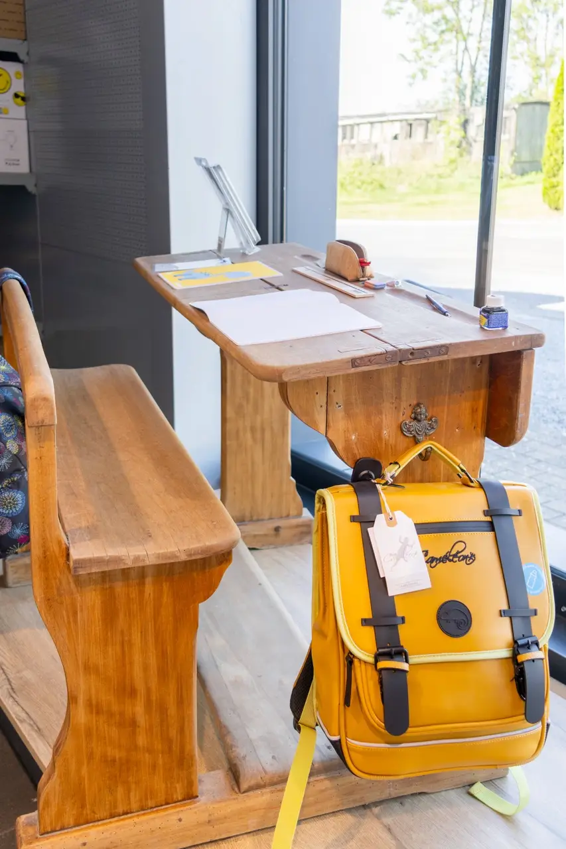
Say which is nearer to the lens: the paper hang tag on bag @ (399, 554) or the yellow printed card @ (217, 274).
Weighing the paper hang tag on bag @ (399, 554) against the yellow printed card @ (217, 274) for camera distance, the nearer is the paper hang tag on bag.
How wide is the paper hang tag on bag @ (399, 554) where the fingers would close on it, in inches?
Width-wise, the paper hang tag on bag @ (399, 554) comes in at 2.8 in.
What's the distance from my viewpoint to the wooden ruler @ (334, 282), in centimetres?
In camera coordinates, the wooden ruler @ (334, 282) has a depth of 247.8 cm.
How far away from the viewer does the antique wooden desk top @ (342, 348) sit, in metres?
Relative to the camera, the antique wooden desk top @ (342, 348) sits at a depth of 2.030 m.
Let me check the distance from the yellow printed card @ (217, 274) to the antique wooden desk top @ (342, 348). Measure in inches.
The vector from the yellow printed card @ (217, 274) to the antique wooden desk top @ (342, 348) has a length of 24.9 in.
